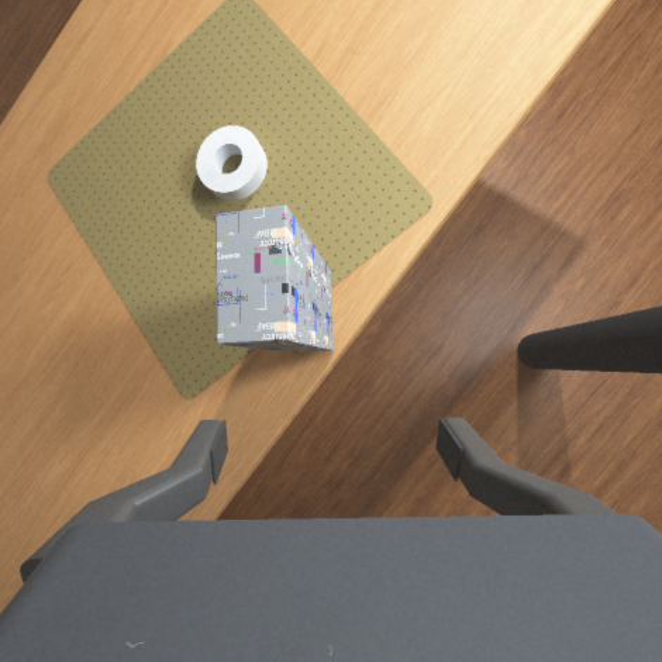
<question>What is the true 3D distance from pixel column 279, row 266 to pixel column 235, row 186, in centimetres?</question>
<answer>19.7 centimeters</answer>
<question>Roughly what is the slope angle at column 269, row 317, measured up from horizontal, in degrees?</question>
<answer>0 degrees</answer>
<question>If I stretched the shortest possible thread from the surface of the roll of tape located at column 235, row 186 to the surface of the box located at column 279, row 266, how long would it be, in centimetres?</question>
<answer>9.5 centimeters</answer>
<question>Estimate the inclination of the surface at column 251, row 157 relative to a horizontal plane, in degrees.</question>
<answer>1 degree</answer>
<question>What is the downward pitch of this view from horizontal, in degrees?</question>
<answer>79 degrees</answer>
